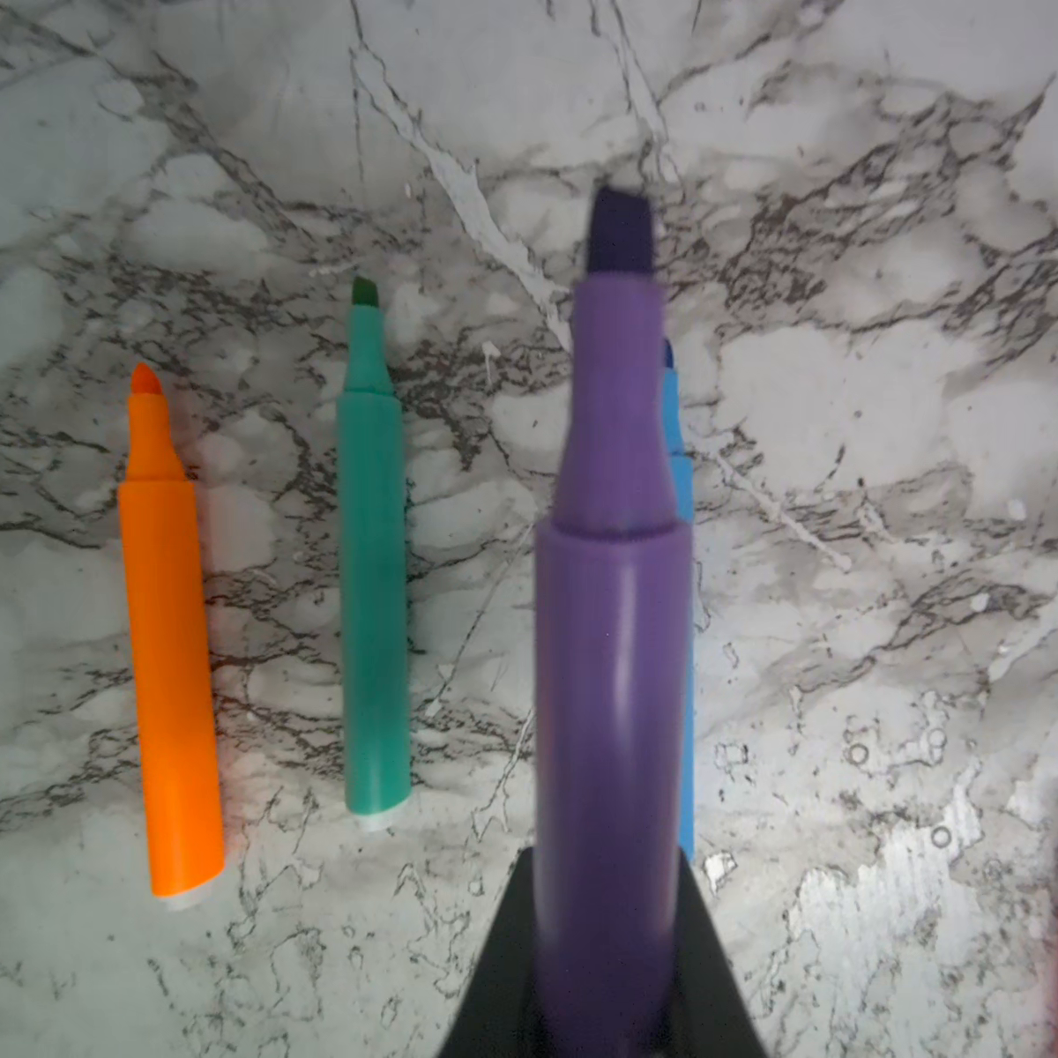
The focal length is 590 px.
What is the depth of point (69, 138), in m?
0.145
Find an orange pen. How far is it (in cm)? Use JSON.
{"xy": [158, 497], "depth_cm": 13.9}
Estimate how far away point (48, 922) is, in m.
0.158
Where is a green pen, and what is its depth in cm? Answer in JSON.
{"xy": [370, 413], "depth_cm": 13.7}
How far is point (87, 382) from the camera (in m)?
0.149
